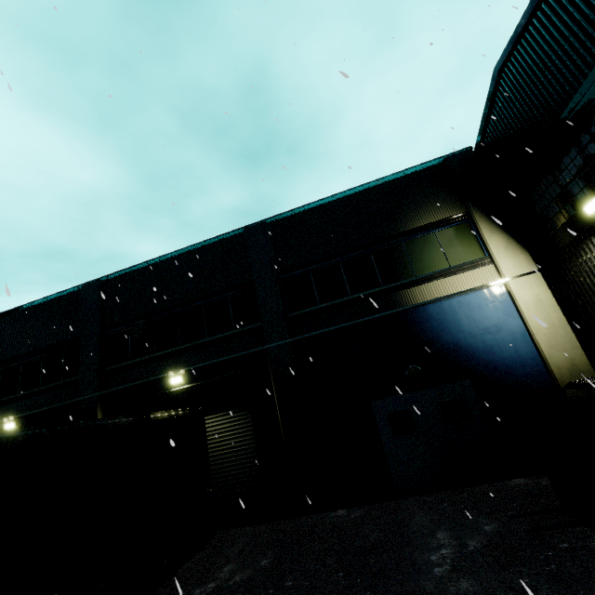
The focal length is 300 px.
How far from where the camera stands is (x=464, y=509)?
22.1 ft

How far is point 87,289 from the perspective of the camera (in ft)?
43.6

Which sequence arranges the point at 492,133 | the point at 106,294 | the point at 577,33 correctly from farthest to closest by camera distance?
the point at 106,294 > the point at 492,133 > the point at 577,33

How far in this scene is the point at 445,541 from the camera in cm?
566

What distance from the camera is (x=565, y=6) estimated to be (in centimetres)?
615

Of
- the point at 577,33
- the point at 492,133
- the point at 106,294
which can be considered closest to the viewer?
the point at 577,33

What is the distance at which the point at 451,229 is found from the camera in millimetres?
10391

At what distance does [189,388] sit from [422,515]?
850 cm

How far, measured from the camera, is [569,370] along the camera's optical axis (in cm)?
816

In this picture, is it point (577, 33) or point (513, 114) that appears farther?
point (513, 114)

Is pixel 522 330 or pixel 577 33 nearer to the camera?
pixel 577 33

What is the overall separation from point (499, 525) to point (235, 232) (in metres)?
11.6

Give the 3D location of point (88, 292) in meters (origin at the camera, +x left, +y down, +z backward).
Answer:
(9.27, -0.23, -13.22)

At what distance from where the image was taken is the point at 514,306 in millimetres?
9117

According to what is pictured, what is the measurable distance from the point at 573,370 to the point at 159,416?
1138 cm

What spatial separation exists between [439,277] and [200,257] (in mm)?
9255

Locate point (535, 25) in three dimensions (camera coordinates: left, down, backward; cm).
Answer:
(-558, -639, -699)

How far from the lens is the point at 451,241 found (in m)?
10.3

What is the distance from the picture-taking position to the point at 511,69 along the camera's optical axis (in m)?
8.09

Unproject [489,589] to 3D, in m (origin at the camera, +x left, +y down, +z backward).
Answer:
(-2.72, 4.15, -4.22)

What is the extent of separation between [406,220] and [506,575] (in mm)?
9398

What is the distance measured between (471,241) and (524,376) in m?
4.49
